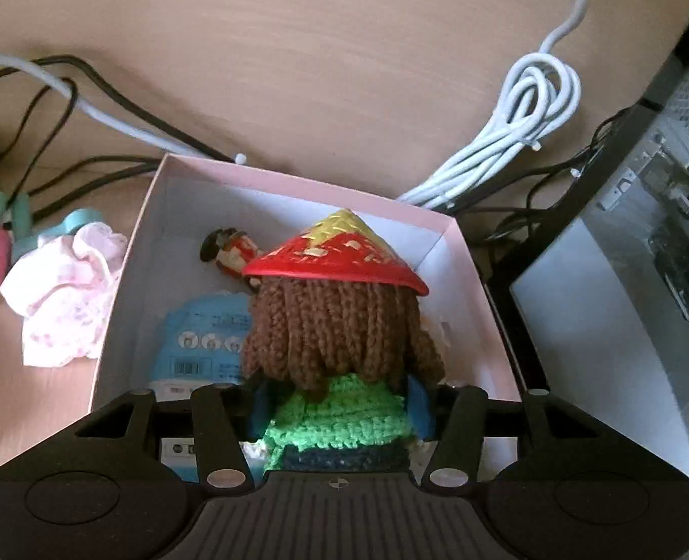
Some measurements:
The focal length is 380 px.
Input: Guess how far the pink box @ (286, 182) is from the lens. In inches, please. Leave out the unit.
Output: 8
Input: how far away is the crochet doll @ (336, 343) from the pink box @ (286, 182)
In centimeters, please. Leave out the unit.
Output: 12
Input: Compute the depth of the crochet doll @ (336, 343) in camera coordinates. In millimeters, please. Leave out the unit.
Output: 116
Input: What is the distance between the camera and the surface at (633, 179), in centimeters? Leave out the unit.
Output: 22
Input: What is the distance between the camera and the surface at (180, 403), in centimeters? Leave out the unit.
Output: 9
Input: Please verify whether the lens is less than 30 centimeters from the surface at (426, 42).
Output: yes
